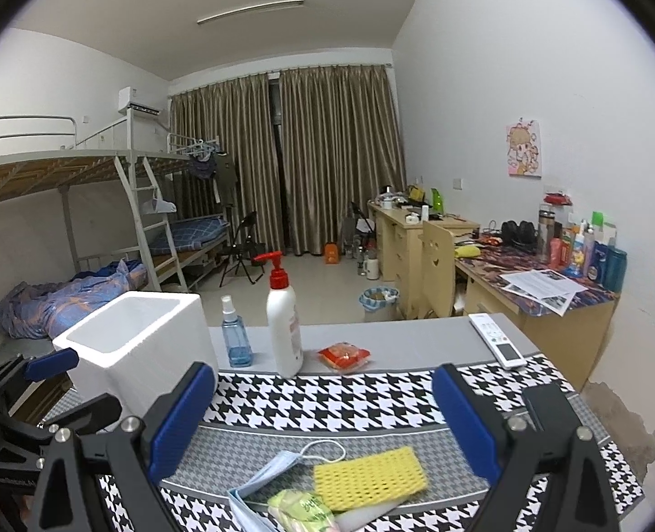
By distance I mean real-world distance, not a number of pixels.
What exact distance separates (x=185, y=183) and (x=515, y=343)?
432.5cm

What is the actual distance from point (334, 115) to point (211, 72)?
2046 millimetres

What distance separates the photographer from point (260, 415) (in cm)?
33.9

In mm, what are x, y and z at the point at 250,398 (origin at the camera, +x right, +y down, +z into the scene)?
(-115, 197, 372)

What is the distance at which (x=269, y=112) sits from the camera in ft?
11.195

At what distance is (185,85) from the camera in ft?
10.618

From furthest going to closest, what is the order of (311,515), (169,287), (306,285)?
(306,285), (169,287), (311,515)

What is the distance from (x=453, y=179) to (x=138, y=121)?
3.790 metres

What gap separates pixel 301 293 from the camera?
2.657 m

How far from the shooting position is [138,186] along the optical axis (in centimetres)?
289.6

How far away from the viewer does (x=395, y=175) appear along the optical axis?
3626 mm

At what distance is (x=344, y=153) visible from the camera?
358.2 centimetres

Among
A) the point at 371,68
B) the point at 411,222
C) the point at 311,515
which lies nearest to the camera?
the point at 311,515

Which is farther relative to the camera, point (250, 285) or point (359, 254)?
point (359, 254)

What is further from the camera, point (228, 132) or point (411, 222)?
point (228, 132)

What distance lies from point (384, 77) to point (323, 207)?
7.078ft

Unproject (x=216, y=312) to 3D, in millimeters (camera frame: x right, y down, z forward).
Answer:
(-995, 408, 2345)

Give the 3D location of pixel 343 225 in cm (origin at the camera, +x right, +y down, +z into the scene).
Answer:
(20.5, -53.2, 362.0)

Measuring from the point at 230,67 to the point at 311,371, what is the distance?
14.477 feet

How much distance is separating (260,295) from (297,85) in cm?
290.2

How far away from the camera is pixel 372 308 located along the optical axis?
1.775 meters

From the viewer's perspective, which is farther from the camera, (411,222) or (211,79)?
(211,79)

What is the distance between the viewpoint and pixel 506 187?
1.360 meters
